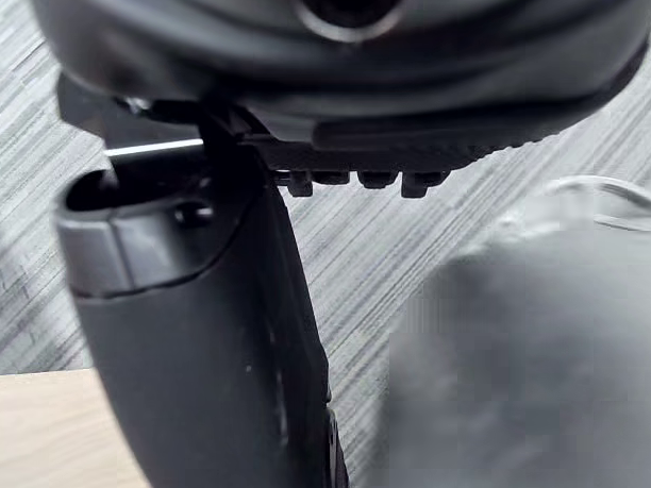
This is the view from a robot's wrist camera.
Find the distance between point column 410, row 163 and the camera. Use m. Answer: Its depth is about 0.072 meters.
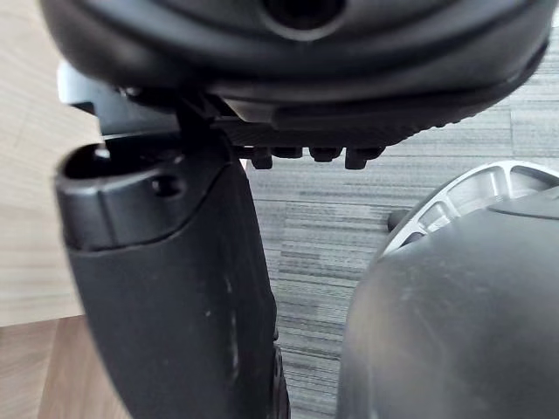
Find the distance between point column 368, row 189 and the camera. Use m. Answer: Its depth is about 0.591 meters.
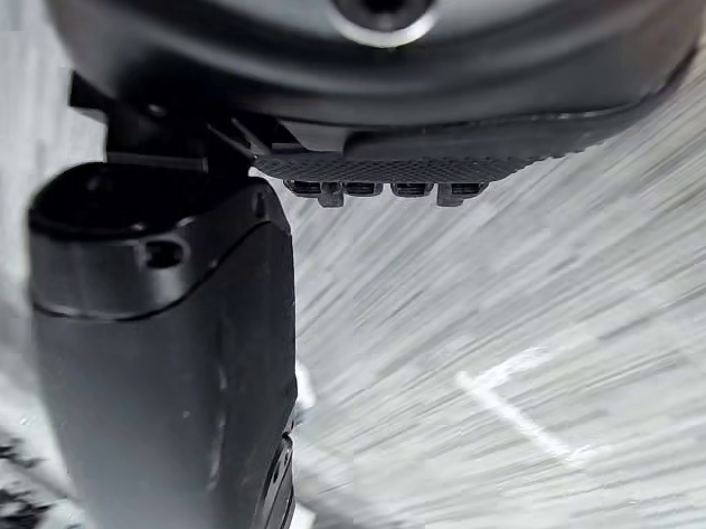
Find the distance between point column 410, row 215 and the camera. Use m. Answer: Its depth is about 0.742 meters.
